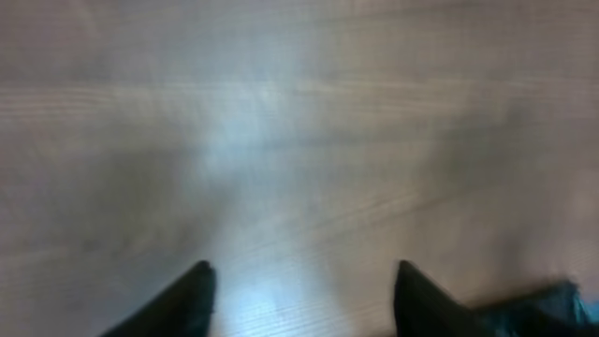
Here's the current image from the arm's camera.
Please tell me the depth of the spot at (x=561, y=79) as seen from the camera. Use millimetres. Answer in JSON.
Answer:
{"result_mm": 526}
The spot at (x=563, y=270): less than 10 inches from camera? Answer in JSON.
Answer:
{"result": false}
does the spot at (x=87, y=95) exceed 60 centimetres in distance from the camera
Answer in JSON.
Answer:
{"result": false}
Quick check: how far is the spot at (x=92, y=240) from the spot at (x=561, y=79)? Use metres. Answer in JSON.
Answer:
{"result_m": 0.745}
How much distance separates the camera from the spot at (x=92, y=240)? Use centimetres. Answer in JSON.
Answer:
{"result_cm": 32.0}
